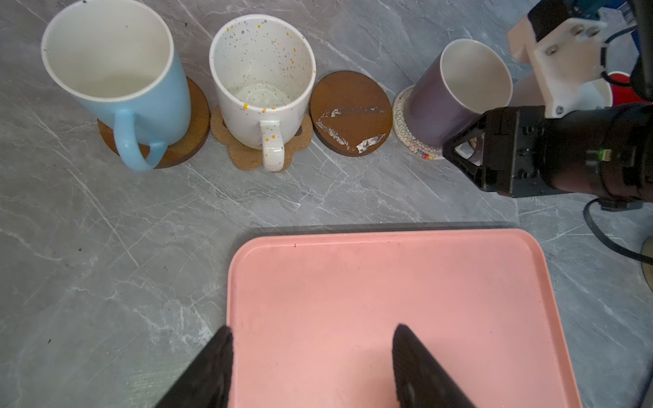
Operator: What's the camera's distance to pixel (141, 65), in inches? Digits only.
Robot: 9.4
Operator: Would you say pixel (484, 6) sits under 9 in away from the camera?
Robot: no
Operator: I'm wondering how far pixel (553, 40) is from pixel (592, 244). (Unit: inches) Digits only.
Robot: 12.4
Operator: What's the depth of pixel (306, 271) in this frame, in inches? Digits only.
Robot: 11.5
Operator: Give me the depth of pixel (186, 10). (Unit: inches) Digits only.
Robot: 12.8
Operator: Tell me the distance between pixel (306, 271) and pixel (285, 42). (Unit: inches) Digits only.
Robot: 8.5
